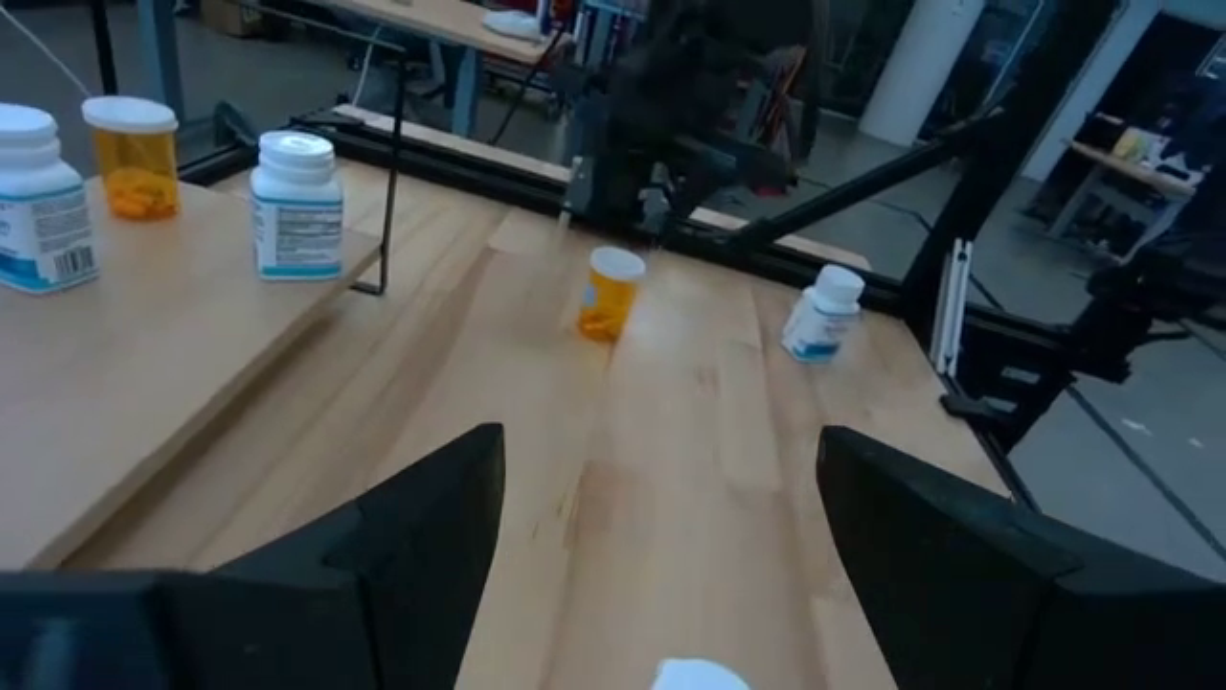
[INFO] width of the white medicine bottle @ (824, 313) (cm): 5.1
[INFO] the white cap @ (117, 114) vs the white medicine bottle @ (824, 313) closest: white cap
[INFO] true length of the white medicine bottle @ (824, 313) (cm): 9.3
